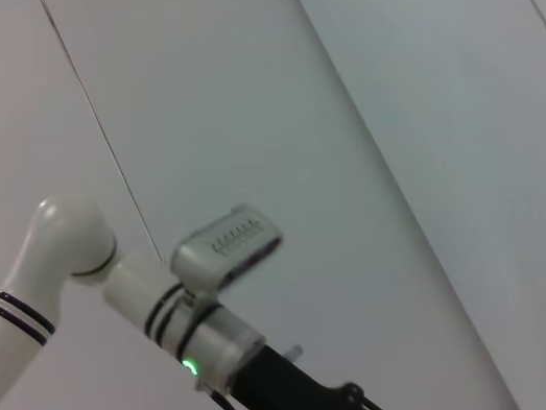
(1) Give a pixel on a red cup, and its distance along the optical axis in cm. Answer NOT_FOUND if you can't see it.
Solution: NOT_FOUND
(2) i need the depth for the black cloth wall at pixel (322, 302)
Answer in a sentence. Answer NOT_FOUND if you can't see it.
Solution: NOT_FOUND
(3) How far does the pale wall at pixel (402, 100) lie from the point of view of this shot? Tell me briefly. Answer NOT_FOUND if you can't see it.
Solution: Close to 94.9 centimetres.
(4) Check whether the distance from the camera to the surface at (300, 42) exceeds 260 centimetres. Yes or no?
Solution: no
